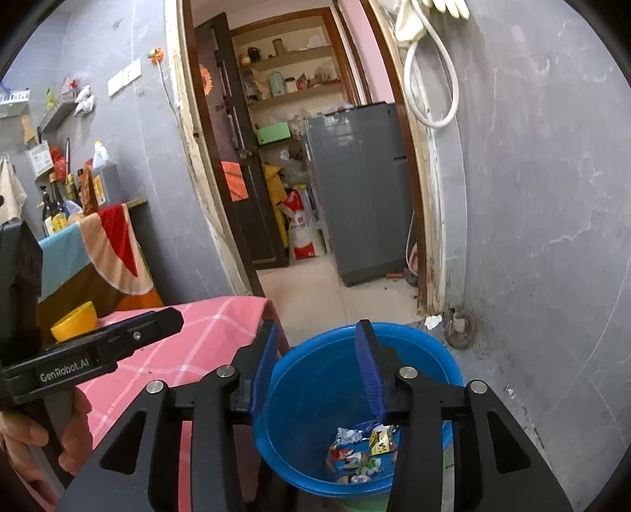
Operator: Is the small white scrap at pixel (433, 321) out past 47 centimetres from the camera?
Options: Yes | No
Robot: Yes
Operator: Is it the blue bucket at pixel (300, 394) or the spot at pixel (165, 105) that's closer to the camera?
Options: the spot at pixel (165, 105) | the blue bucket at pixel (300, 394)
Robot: the blue bucket at pixel (300, 394)
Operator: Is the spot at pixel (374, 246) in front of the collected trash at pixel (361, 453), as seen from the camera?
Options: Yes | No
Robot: No
